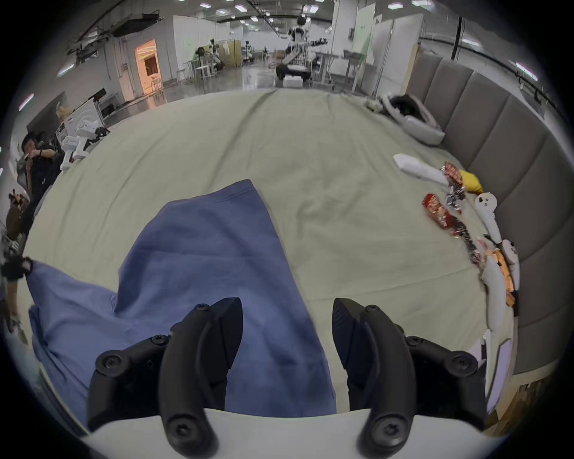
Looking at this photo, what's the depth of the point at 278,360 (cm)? 11.4
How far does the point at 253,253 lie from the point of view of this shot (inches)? 6.5
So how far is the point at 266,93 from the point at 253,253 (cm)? 60.2
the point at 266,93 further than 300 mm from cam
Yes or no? yes
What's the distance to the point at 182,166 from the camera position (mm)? 236
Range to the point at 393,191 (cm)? 22.6
